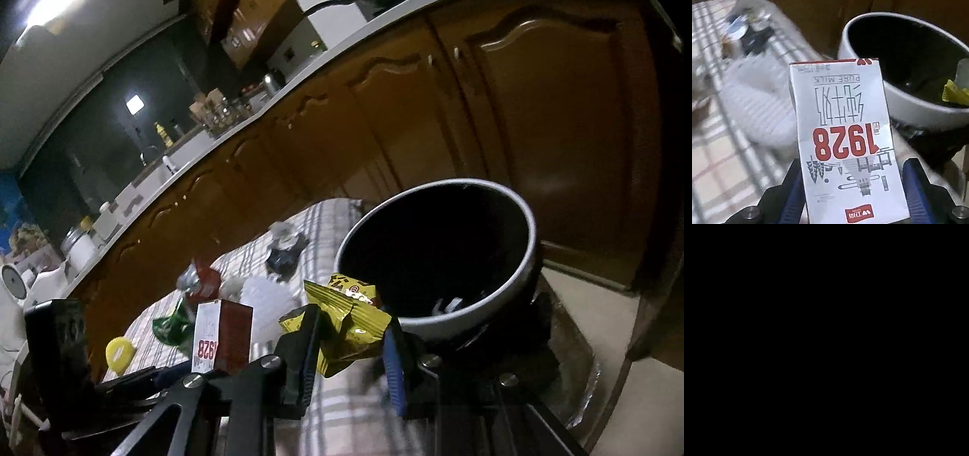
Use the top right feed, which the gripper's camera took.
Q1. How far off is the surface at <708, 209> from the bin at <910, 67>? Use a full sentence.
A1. The surface at <708, 209> lies at a distance from the bin at <910, 67> of about 37.2 centimeters.

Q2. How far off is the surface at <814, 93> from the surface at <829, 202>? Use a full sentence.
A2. The surface at <814, 93> lies at a distance from the surface at <829, 202> of about 5.1 centimeters.

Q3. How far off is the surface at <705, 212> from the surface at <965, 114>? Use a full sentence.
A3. The surface at <705, 212> lies at a distance from the surface at <965, 114> of about 26.5 centimeters.

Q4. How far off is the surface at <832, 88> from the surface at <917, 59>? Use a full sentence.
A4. The surface at <832, 88> lies at a distance from the surface at <917, 59> of about 32.4 centimeters.

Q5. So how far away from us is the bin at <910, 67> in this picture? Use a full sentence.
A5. The camera sees the bin at <910, 67> at a depth of 41.9 centimeters.

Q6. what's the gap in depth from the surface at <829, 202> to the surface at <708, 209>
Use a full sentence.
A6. From the camera, the surface at <708, 209> is more distant than the surface at <829, 202> by 6.5 centimeters.

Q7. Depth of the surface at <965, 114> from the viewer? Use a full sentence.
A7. Relative to the camera, the surface at <965, 114> sits at a depth of 24.9 centimeters.

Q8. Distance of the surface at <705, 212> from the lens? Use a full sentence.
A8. The surface at <705, 212> sits 16.9 centimeters from the camera.

